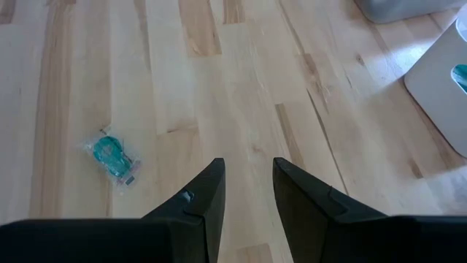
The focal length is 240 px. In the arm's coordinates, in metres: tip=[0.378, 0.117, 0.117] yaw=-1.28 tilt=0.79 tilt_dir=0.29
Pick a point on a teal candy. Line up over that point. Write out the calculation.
Teal candy: at (109, 155)
Going straight down, the gripper lands at: (244, 205)
Gap right in the picture: about -0.127 m
Gap up in the picture: about 0.042 m
Picture right, in the arm's axes = (cos(yaw), sin(yaw)) = (cos(-1.28), sin(-1.28)) = (0.287, -0.958)
Picture up, in the arm's axes = (-sin(yaw), cos(yaw)) = (0.958, 0.287)
Move = gap right * picture right + gap up * picture up = -0.127 * (0.287, -0.958) + 0.042 * (0.958, 0.287) = (0.004, 0.134) m
Target = tip + move = (0.378, 0.117) + (0.004, 0.134) = (0.382, 0.251) m
Distance to move = sqrt(0.004^2 + 0.134^2) = 0.134 m
Already lined up (within 0.02 m)? 0.134 >= 0.02, so no
